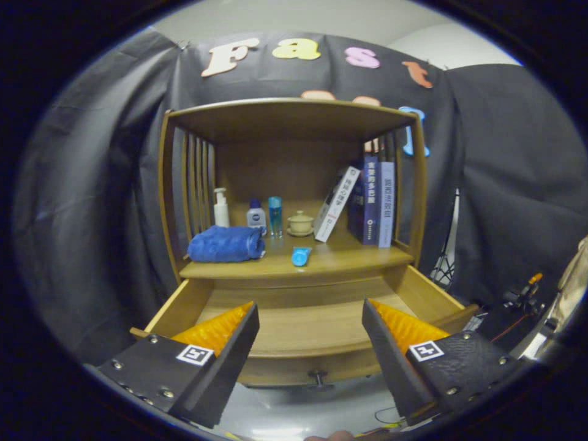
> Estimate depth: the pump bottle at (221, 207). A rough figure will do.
57 cm
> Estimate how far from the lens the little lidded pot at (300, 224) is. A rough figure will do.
59 cm
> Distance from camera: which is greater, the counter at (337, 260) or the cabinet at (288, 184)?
the cabinet
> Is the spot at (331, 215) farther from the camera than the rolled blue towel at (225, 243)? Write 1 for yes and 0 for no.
1
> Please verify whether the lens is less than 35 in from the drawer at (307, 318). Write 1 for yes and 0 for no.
1
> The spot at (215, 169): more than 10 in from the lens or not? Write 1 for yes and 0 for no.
1
